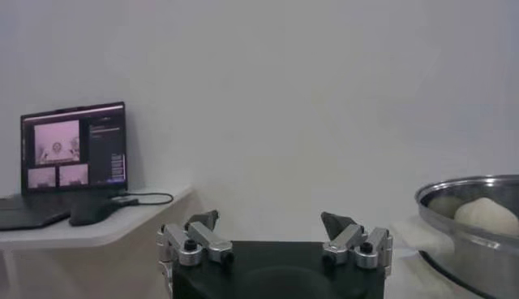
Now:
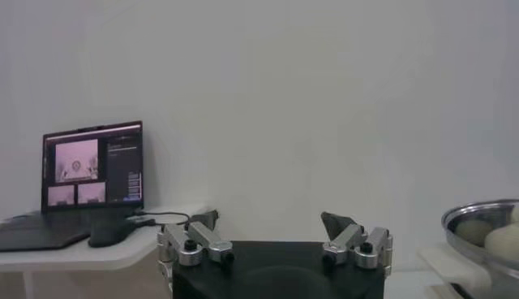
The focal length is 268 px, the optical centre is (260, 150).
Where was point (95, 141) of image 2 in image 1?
[76, 122]
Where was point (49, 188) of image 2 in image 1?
[29, 170]
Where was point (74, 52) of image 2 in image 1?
[50, 28]
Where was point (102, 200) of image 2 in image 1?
[85, 182]
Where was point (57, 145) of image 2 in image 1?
[36, 127]
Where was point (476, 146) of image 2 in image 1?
[454, 128]
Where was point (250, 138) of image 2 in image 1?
[234, 119]
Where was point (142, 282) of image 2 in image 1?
[128, 263]
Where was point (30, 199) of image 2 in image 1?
[9, 182]
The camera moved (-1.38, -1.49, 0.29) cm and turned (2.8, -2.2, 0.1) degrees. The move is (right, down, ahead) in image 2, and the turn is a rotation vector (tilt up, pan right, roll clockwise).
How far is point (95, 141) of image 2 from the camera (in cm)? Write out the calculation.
Match in image 1: (76, 122)
Lens distortion: small
Without the rotation = (76, 122) rotated by (-2.8, 2.2, -0.1) degrees = (91, 136)
Parallax in y = 136 - 141 = -5 px, too small to triangulate
Depth ~ 79.1 cm
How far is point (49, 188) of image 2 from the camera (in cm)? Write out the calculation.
Match in image 1: (29, 170)
Lens distortion: small
Without the rotation = (29, 170) rotated by (-2.8, 2.2, -0.1) degrees = (45, 183)
Parallax in y = 183 - 188 = -5 px, too small to triangulate
Depth ~ 81.3 cm
